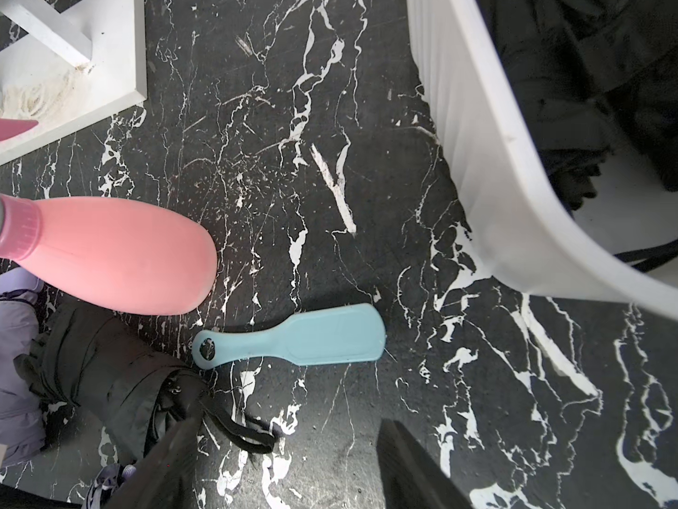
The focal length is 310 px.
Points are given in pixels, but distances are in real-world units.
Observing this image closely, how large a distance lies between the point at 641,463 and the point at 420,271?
14.7 cm

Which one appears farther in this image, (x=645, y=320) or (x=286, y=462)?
(x=286, y=462)

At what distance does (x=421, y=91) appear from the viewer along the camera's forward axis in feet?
0.838

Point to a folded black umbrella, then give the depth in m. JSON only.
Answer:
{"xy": [106, 362], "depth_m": 0.214}

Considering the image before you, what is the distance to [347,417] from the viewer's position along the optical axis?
230 millimetres

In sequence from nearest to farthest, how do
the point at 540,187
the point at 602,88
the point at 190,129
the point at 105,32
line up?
the point at 540,187, the point at 602,88, the point at 190,129, the point at 105,32

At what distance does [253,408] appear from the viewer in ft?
0.796

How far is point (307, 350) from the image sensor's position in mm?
225

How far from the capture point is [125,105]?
1.032 ft

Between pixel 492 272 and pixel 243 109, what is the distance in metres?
0.242

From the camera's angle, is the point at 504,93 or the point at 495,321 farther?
the point at 495,321

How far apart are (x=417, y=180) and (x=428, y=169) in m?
0.010

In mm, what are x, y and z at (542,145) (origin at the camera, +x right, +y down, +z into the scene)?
(94, -48, 167)

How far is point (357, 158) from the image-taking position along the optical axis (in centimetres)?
25.8

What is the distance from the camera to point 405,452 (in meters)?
0.082

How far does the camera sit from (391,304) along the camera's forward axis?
236mm

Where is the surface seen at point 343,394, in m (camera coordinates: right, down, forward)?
(0.001, 0.096, 0.233)

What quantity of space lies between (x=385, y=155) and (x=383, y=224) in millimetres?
51
